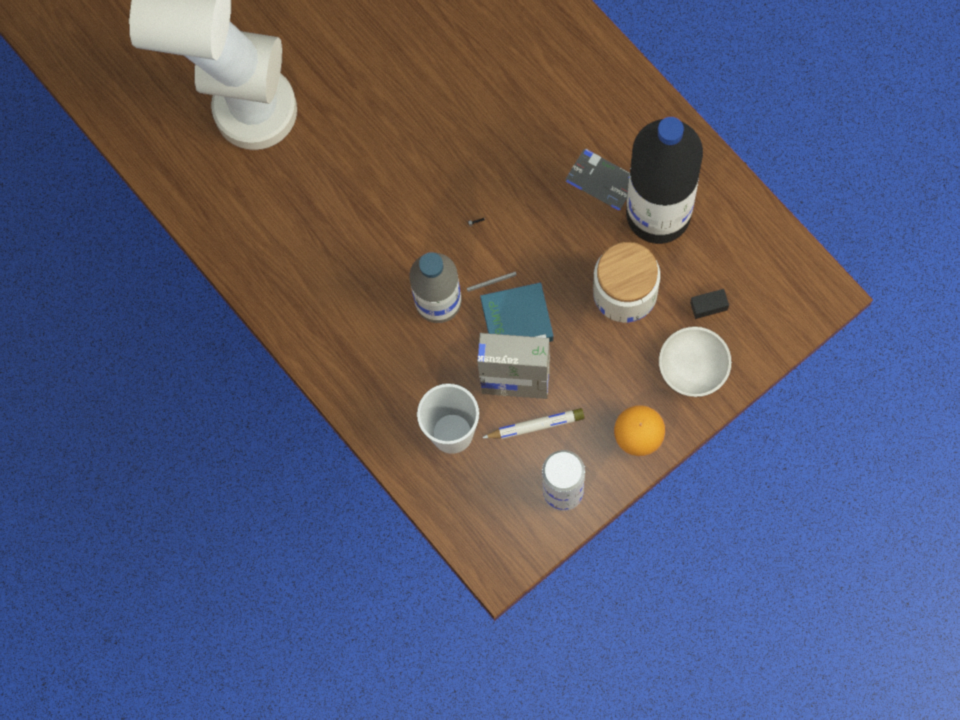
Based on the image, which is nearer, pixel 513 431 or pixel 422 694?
pixel 513 431

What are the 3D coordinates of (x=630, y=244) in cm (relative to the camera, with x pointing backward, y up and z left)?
(-268.9, 14.9, -19.5)

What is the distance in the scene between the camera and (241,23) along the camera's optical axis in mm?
2897

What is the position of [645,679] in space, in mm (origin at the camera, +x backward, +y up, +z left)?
(-3394, -522, -270)

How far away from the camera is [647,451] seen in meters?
2.678

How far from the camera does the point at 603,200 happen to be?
281.0cm

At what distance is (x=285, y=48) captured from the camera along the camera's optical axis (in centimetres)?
288.5

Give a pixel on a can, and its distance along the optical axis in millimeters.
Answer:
[563, 480], 2577 millimeters

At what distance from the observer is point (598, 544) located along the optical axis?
345.5 cm

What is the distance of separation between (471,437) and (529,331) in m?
0.169

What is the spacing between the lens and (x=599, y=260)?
2.686m

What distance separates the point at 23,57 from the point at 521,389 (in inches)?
33.50

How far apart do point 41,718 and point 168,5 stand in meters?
1.514

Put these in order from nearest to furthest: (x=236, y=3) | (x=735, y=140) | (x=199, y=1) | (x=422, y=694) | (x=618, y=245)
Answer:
(x=199, y=1) → (x=618, y=245) → (x=236, y=3) → (x=422, y=694) → (x=735, y=140)

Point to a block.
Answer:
[709, 303]

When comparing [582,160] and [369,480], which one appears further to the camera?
[369,480]

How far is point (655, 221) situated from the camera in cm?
270.5

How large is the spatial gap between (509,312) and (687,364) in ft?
0.803

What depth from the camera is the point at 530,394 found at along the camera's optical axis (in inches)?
107.29
